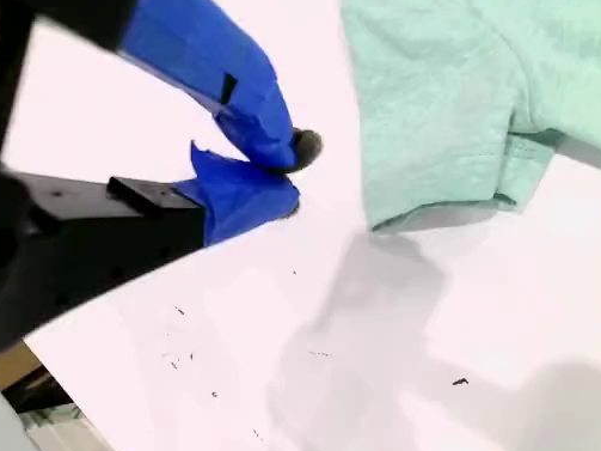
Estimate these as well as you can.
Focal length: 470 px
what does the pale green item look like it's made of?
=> It looks like soft woven or knit fabric.
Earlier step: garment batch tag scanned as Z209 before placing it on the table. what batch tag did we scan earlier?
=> Batch tag Z209.
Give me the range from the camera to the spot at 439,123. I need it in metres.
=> 0.141
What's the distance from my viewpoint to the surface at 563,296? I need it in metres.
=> 0.129
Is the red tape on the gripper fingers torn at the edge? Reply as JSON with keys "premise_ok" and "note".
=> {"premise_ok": false, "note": "The covering on the gripper fingers is blue, not red; it does look ragged at the edge."}
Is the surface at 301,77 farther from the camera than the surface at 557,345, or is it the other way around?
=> surface at 301,77
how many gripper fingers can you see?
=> Two gripper fingers are visible.
